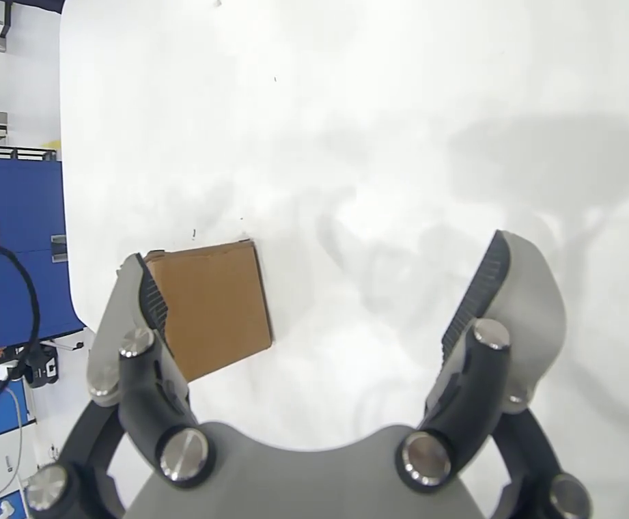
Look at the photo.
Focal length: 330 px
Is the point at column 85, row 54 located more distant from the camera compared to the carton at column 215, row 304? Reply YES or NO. YES
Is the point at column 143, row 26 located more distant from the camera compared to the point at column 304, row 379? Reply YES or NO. YES
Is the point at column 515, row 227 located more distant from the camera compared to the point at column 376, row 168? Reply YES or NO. NO
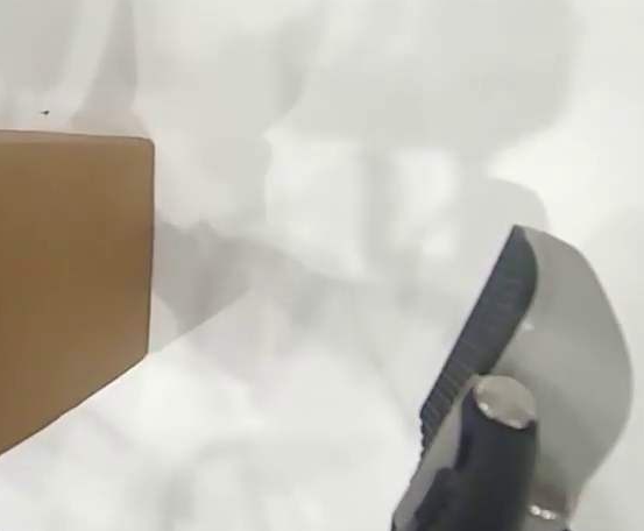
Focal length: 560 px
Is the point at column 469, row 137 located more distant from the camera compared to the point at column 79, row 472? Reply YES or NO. NO
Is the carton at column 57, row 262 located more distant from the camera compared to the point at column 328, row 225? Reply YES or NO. NO
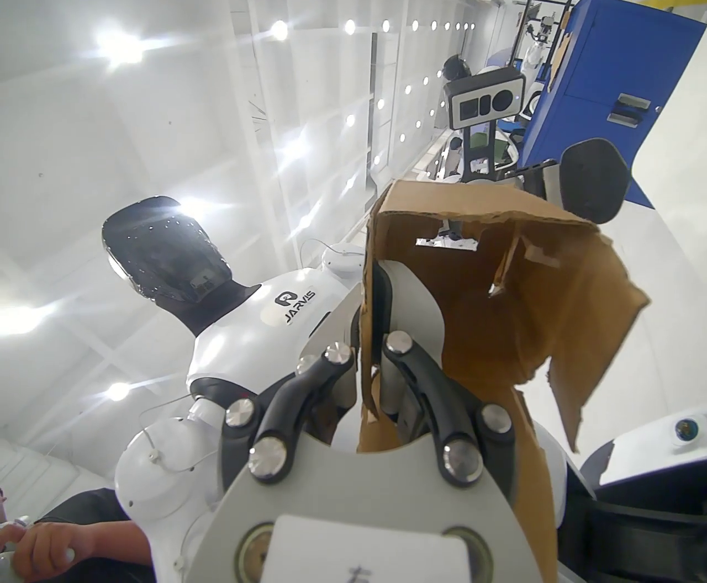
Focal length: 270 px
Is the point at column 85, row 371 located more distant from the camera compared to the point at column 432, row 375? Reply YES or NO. YES
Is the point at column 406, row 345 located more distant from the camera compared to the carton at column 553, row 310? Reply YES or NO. NO
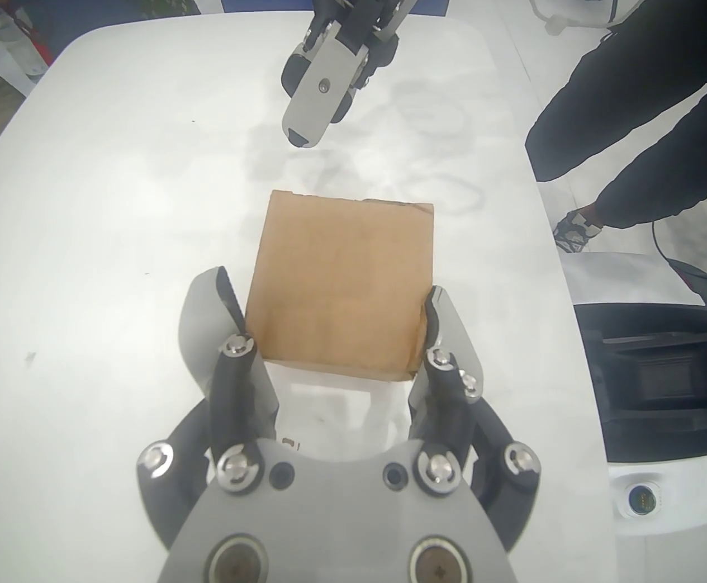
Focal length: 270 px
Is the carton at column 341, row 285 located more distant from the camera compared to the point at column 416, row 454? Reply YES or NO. YES
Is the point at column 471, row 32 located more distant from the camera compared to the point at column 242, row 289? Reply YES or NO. YES
